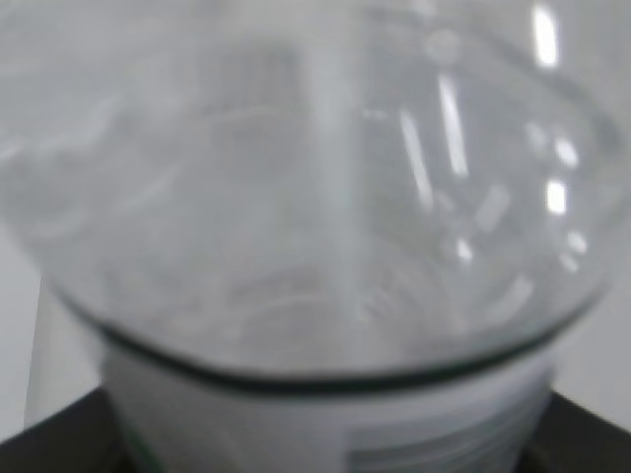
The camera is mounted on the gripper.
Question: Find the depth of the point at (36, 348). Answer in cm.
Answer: About 40.5 cm.

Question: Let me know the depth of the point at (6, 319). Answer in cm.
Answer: About 39.3 cm.

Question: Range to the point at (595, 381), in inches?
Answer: About 13.1 in.

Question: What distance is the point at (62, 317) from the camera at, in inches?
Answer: About 16.6 in.

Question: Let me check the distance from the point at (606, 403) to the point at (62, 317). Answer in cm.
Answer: About 42.5 cm.

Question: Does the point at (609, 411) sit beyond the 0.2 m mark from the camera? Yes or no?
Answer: Yes.

